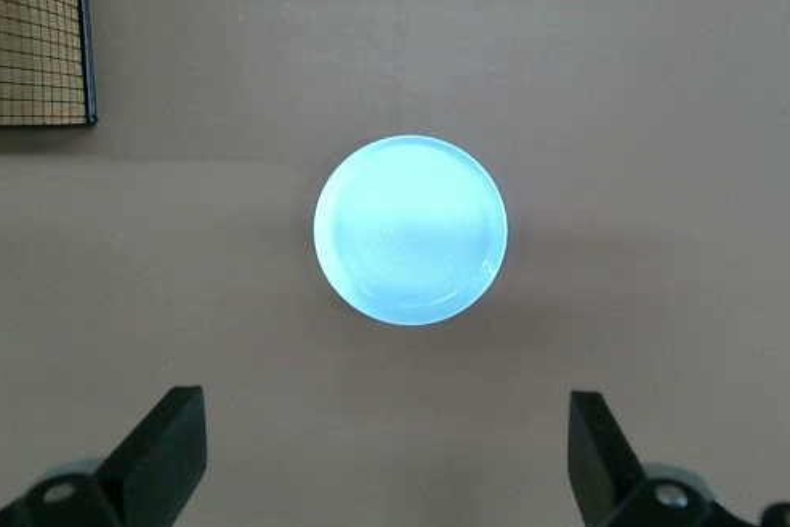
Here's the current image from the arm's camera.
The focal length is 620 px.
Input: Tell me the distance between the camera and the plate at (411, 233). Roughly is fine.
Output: 24 in
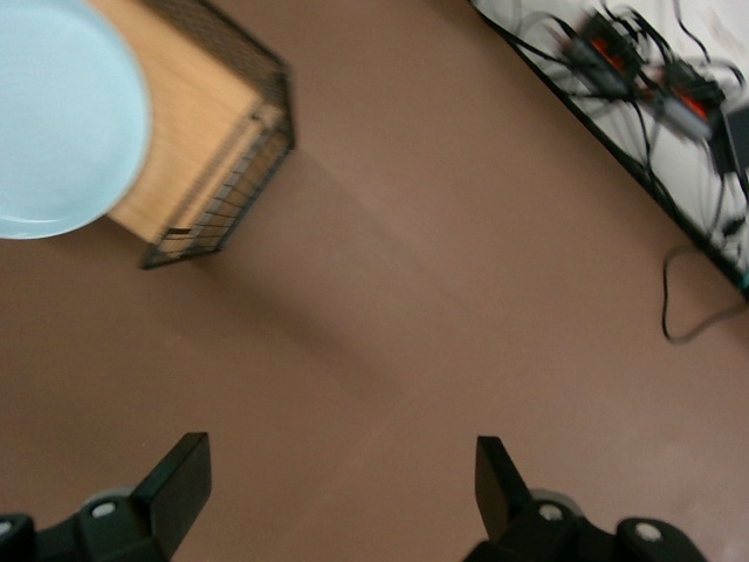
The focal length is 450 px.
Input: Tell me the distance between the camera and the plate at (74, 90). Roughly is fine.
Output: 13 in
